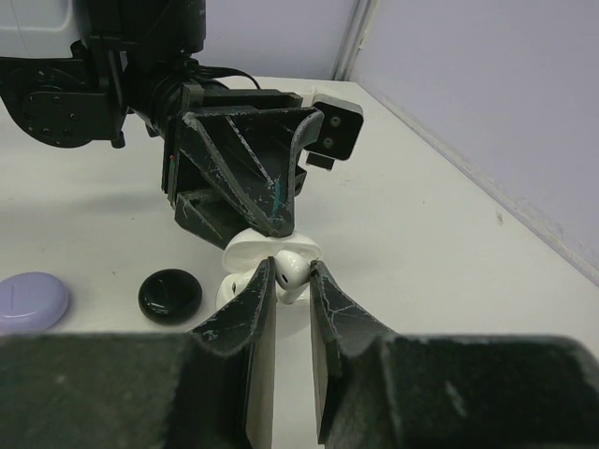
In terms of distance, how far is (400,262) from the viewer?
41.2 cm

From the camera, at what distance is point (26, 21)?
0.206m

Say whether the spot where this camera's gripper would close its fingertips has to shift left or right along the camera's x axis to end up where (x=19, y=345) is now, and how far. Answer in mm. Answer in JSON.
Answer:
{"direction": "left", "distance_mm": 24}

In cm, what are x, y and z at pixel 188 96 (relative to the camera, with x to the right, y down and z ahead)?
(-5.7, -6.7, 18.8)

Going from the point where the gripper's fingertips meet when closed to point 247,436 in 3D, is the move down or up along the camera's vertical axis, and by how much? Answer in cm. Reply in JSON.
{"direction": "down", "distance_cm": 2.5}

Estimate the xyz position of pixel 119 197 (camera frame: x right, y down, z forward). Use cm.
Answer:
(-18.4, -2.8, 37.0)

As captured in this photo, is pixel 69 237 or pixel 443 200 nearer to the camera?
pixel 69 237

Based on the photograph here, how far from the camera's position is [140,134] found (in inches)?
18.17

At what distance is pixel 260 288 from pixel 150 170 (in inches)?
13.93

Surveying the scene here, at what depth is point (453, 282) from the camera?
0.410 m

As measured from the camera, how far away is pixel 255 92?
0.228 meters

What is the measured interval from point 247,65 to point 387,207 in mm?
443

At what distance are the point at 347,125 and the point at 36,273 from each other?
260 millimetres

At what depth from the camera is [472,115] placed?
0.593 metres

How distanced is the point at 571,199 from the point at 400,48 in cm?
40.8

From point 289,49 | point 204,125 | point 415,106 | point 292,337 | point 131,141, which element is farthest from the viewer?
point 289,49

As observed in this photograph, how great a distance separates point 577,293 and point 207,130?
0.494 metres

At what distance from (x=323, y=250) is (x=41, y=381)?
1.199ft

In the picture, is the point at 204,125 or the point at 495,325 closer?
the point at 204,125

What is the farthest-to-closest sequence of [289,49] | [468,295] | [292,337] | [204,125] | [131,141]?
[289,49], [131,141], [468,295], [292,337], [204,125]

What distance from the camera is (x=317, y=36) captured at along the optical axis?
75.4 centimetres

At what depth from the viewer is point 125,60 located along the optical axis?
25.4 cm

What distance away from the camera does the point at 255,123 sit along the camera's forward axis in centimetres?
21.0

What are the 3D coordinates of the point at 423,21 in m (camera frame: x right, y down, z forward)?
(0.219, -0.362, 0.640)

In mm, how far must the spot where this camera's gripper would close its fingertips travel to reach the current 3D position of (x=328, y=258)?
240

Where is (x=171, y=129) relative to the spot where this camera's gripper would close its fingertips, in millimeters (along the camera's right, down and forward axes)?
(-68, -69, 49)

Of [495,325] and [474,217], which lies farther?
[474,217]
